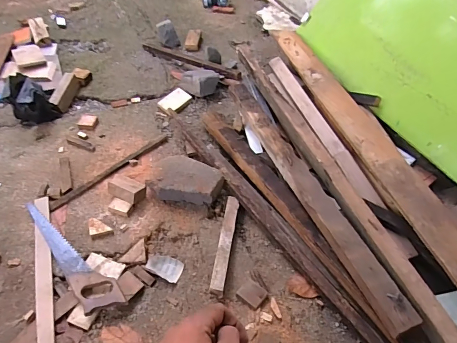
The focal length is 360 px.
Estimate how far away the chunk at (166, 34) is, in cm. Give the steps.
Opposite edges: (162, 20), (174, 48)
True span ≈ 13.4 cm
Span in pixels = √((174 - 162)² + (48 - 20)²) = 30 px
Distance = focal length · true span / span in pixels = 360 · 13.4 / 30 = 160.8 cm
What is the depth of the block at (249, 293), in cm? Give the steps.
Opposite edges: (241, 285), (262, 302)
True span ≈ 6.5 cm
Span in pixels = √((262 - 241)² + (302 - 285)²) = 27 px
Distance = focal length · true span / span in pixels = 360 · 6.5 / 27 = 86.7 cm
